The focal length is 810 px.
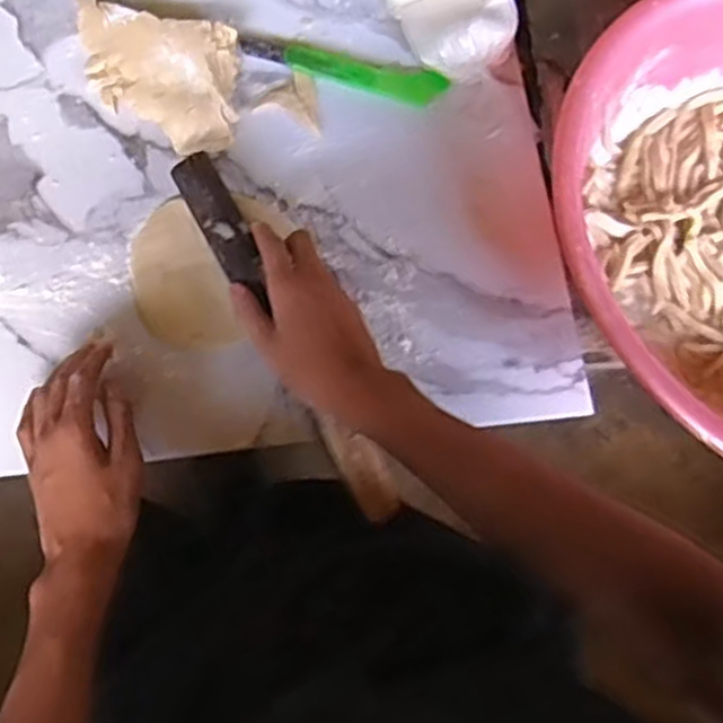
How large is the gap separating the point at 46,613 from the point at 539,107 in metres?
0.562

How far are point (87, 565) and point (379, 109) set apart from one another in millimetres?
440

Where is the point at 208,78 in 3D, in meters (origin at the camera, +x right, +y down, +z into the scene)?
(-0.130, -0.241, 0.643)

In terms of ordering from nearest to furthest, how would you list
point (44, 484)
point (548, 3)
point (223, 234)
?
point (44, 484) → point (223, 234) → point (548, 3)

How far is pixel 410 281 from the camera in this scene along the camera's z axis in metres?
0.688

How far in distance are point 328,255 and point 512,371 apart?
178 millimetres

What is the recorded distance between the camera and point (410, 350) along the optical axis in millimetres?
682

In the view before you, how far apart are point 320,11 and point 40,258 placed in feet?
1.114

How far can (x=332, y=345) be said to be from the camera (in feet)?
1.807

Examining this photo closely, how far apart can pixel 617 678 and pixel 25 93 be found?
0.591 meters

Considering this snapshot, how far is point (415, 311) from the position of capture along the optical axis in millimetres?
686

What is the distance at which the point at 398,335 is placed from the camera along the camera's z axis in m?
0.682

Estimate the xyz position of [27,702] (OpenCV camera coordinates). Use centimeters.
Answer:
(-18.1, 17.8, 44.8)

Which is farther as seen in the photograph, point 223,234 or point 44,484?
point 223,234

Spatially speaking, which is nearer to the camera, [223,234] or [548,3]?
[223,234]

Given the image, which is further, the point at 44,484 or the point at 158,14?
the point at 158,14

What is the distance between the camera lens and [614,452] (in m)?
1.658

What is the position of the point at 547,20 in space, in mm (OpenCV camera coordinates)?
(178, -332, 766)

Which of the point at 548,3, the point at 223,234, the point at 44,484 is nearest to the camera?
the point at 44,484

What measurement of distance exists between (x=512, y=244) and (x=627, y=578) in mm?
338

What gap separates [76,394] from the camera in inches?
21.12

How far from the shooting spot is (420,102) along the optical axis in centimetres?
70.7

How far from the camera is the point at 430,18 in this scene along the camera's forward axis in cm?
67.1
